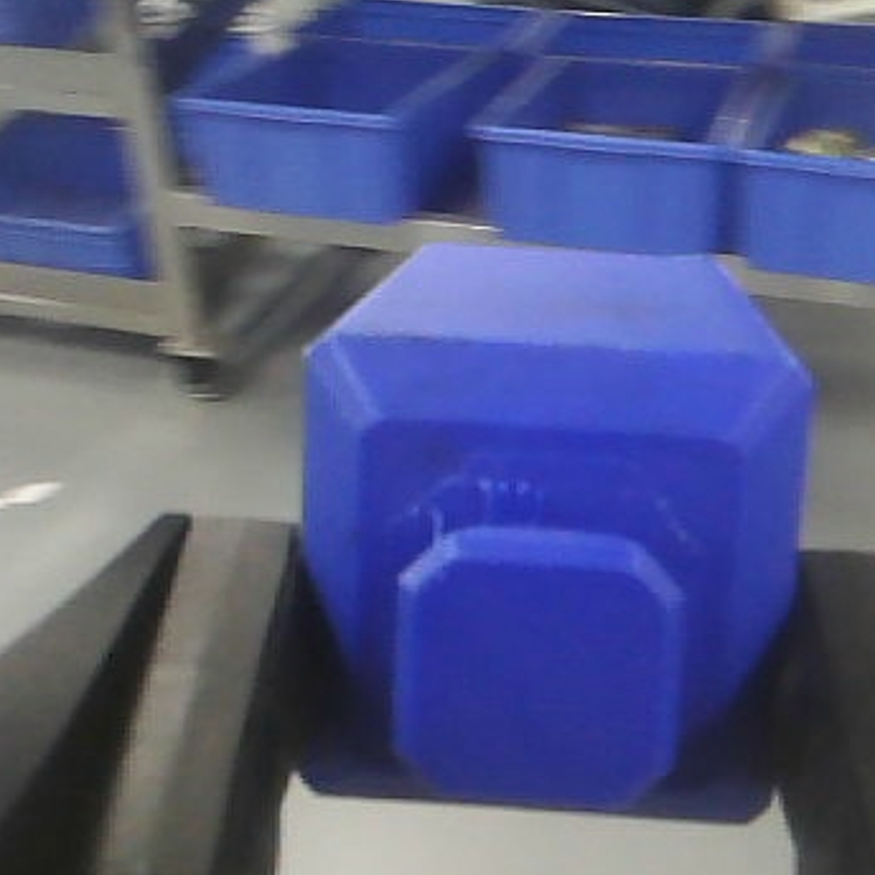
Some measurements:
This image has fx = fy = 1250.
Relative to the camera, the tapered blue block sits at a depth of 10.0 cm.
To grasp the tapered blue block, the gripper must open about 4.2 cm.
